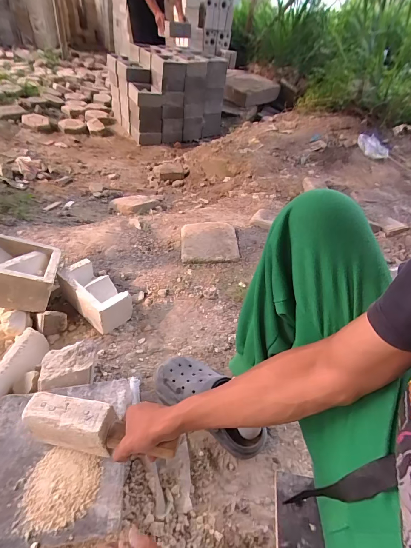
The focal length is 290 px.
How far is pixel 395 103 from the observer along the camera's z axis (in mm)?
2022

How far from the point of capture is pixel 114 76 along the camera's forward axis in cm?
203.6

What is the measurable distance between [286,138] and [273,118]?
0.358 metres

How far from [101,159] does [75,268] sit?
146.2cm

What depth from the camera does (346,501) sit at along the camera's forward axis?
318 millimetres

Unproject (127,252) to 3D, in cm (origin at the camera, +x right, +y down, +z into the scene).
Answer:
(-27.6, -7.6, 102.2)

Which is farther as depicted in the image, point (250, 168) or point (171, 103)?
point (171, 103)

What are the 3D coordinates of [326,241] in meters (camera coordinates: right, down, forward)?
(0.155, -0.041, 0.368)

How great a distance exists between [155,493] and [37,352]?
1.310 ft

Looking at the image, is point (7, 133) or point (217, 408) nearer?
point (217, 408)

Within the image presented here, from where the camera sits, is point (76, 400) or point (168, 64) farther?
point (168, 64)

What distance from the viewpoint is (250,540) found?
1.644ft

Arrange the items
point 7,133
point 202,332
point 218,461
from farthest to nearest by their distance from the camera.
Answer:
point 7,133 → point 202,332 → point 218,461

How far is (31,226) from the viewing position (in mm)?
1065

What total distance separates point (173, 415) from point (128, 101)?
218.0 centimetres

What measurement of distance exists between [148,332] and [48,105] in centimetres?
241.2

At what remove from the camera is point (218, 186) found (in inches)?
67.91

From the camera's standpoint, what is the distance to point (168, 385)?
2.035 ft

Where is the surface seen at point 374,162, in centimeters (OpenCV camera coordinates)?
(102.8, -68.1, 175.4)

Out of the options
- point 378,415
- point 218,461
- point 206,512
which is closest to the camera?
point 378,415

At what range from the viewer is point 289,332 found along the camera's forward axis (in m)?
0.453

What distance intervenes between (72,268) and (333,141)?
5.793ft

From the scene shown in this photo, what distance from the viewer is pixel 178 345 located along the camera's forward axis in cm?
77.0
